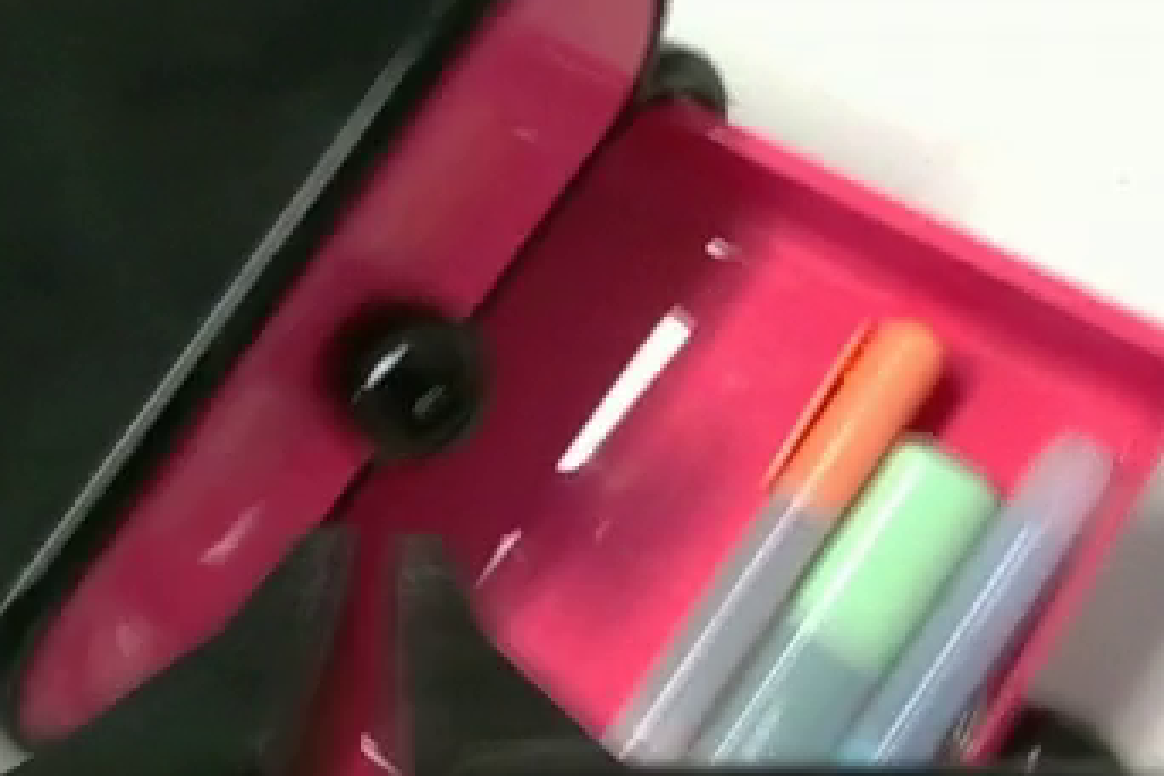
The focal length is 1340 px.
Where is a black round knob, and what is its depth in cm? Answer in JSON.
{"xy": [410, 362], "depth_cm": 23.1}
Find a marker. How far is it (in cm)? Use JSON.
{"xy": [886, 372], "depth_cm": 27.4}
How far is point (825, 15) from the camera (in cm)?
39.9
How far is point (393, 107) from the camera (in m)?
0.222
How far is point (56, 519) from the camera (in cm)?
22.0
